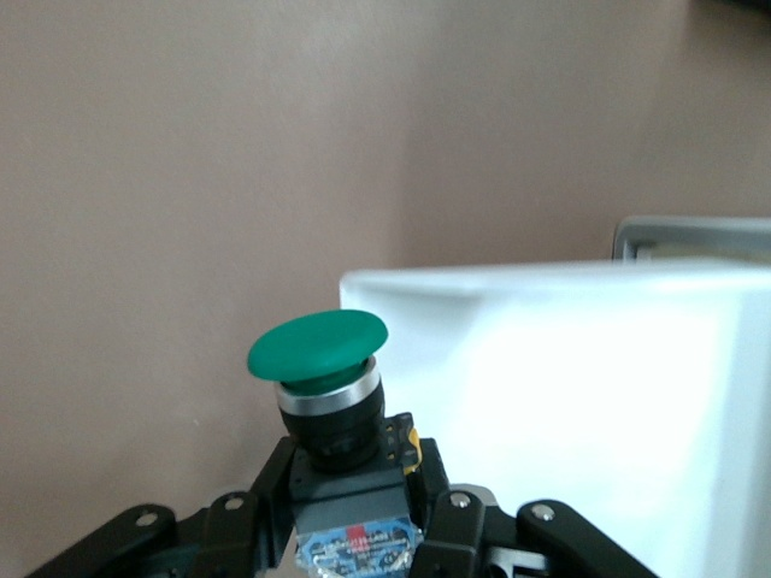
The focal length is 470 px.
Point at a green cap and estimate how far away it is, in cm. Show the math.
Position in the image: (317, 354)
Endpoints: (251, 371), (387, 335)
Size in the image = sqrt((387 - 251)^2 + (371 - 335)^2) = 141 px
Real size ≈ 3.7 cm
Distance from the camera = focal length * real size / size in the image = 470 * 3.7 / 141 = 12.3 cm
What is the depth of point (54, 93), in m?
0.248
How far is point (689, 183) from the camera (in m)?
0.298
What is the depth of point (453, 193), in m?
0.284
